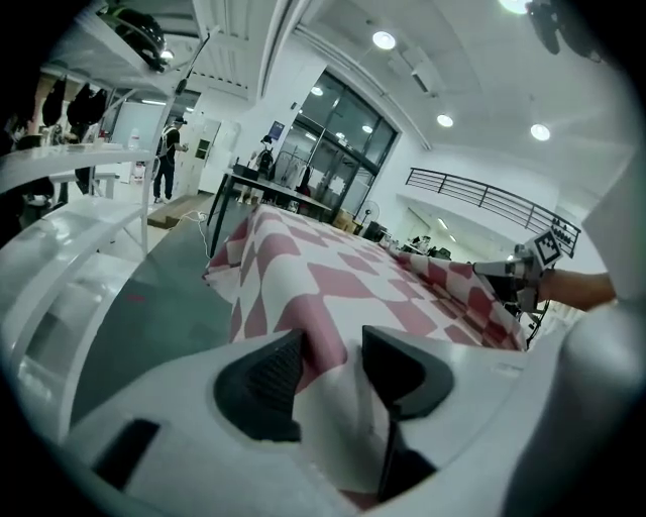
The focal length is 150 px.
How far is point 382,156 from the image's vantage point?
16.603 feet

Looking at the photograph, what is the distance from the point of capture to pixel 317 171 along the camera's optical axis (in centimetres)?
439.5

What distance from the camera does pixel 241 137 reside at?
112.89 inches

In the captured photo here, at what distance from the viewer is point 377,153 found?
4.95m

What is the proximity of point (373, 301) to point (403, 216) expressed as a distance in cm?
746.1

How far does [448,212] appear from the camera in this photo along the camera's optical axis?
4.18 meters

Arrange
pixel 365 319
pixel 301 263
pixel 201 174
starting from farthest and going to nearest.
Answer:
pixel 201 174 → pixel 301 263 → pixel 365 319

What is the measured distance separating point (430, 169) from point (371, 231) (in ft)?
11.38

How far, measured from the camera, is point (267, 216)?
0.33 m

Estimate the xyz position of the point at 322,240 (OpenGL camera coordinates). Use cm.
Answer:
(-0.9, 3.1, -32.5)

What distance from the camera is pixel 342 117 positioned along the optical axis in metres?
3.82

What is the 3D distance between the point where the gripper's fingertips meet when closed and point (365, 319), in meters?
0.04

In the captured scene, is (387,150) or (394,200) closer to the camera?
(387,150)

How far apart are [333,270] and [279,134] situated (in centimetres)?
450.1

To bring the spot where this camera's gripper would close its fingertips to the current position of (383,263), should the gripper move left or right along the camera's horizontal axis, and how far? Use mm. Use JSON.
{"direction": "right", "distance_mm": 140}

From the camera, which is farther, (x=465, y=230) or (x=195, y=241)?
(x=465, y=230)

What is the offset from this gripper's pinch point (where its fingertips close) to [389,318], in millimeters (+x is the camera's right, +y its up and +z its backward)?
(61, -17, -46)

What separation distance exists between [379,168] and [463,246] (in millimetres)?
5627

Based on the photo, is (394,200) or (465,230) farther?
(394,200)

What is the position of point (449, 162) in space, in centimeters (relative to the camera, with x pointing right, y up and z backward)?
(453.3, 345.7, -420.4)

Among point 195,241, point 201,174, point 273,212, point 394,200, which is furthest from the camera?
point 394,200

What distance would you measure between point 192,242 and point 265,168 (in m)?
2.62

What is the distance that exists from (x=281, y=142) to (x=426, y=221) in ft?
23.33

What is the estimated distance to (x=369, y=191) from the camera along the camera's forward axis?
5418 millimetres

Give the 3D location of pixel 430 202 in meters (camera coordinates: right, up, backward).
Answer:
(3.651, 1.873, -4.632)

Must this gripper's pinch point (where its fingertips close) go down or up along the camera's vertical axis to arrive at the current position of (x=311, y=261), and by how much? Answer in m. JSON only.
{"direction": "up", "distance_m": 0.046}

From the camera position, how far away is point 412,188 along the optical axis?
5273 mm
